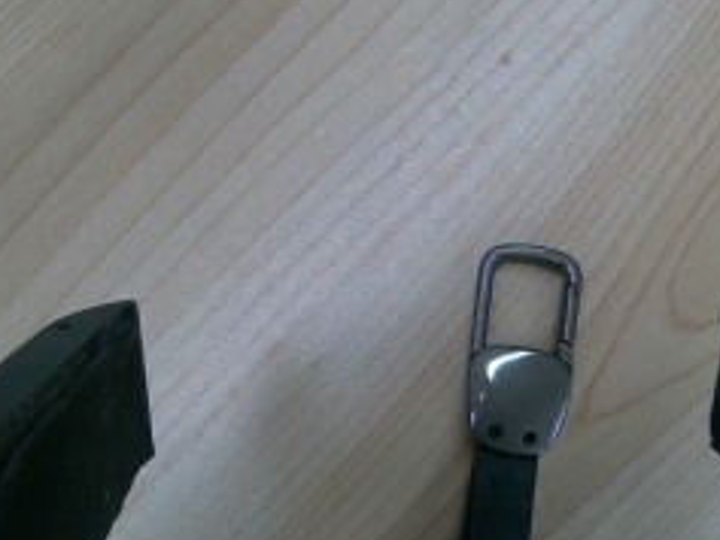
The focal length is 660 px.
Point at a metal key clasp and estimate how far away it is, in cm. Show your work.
Position in the image: (521, 374)
Endpoints: (512, 453), (533, 248)
Apparent span = √((533 − 512)² + (453 − 248)²) = 206 px
Physical span ≈ 4.3 cm
Depth = focal length × physical span / apparent span = 660 × 4.3 / 206 = 13.8 cm
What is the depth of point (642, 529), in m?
0.135
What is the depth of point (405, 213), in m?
0.146
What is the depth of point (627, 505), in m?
0.136
